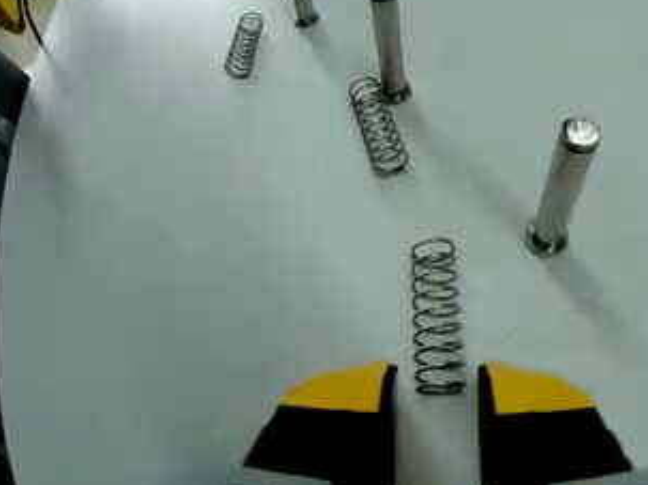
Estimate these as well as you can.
Compared with the surface at x=516, y=270, the surface at x=249, y=148 is farther from the lens by 5.9cm.
In camera coordinates, the surface at x=612, y=428 has a depth of 11.1cm.
The z-distance from the camera to the surface at x=163, y=86 is 25.3cm.
Behind the surface at x=471, y=436, at a greater camera distance, sits the surface at x=300, y=227, by 5.4cm.
The camera depth at the surface at x=604, y=374 is 12.1cm.
